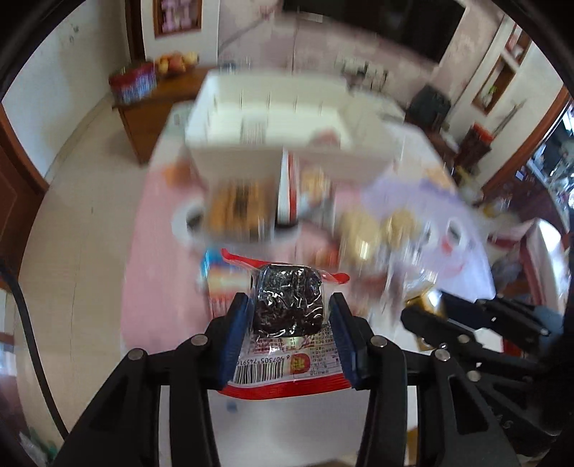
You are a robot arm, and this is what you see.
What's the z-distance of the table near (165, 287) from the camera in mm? approximately 235 mm
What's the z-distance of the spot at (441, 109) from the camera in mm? approximately 997 mm
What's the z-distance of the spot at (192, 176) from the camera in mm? approximately 308 mm
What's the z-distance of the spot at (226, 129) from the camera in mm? approximately 361 mm
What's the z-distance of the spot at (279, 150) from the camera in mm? approximately 255 mm
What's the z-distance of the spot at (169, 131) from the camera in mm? approximately 350 mm
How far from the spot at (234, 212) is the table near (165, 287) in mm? approximately 124 mm
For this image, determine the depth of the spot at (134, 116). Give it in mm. approximately 770 mm
